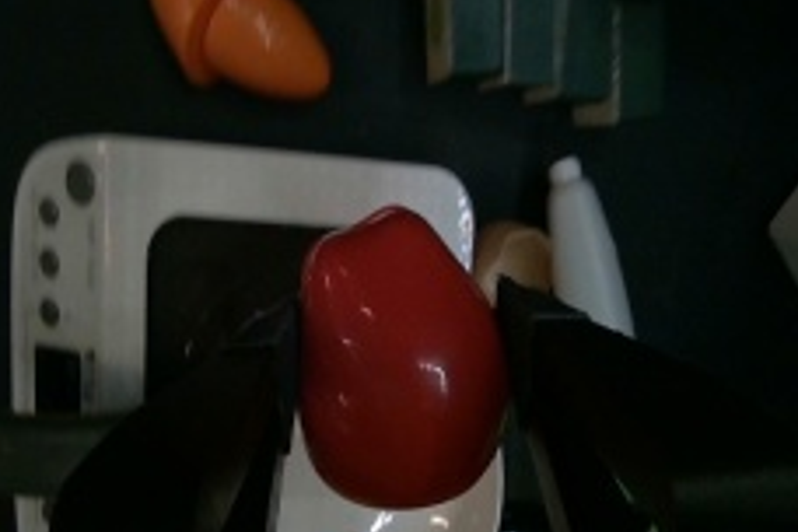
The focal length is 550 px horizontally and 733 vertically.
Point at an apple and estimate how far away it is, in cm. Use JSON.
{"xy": [404, 404], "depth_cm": 11.5}
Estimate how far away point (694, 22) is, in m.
0.255
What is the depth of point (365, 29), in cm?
22.9
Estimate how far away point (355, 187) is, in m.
0.222
